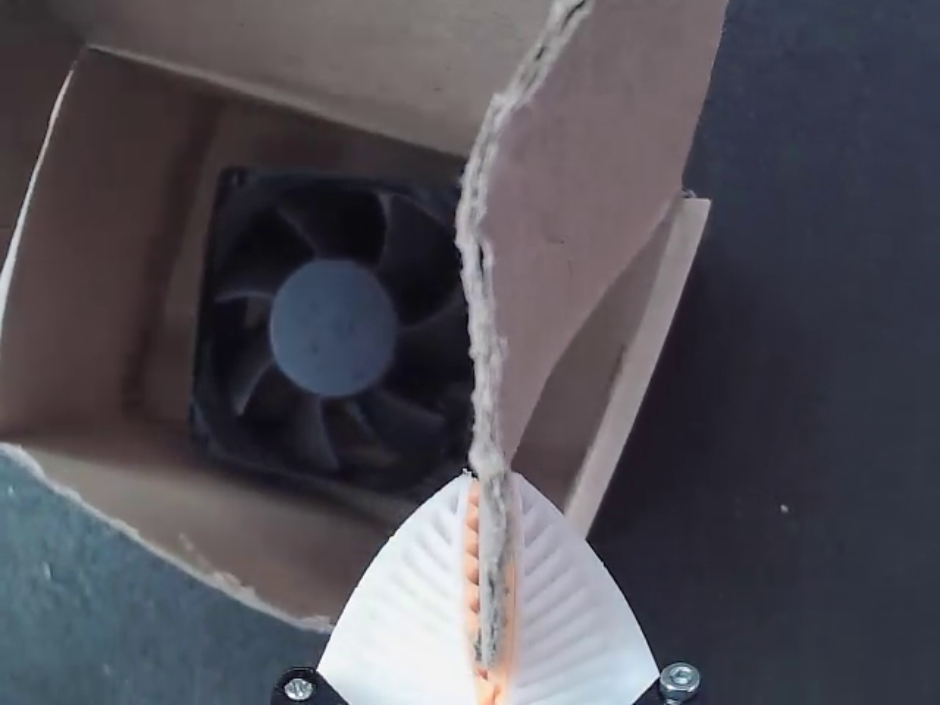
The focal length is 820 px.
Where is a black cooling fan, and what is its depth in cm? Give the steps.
Location: (335, 342)
Endpoints: (324, 476), (352, 181)
Size in the image = √((352 − 324)² + (476 − 181)²) = 296 px
Physical size ≈ 9.2 cm
Depth = focal length × physical size ÷ size in the image = 820 × 9.2 ÷ 296 = 25.5 cm
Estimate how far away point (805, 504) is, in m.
0.243
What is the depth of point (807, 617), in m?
0.245
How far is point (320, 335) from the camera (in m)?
0.240
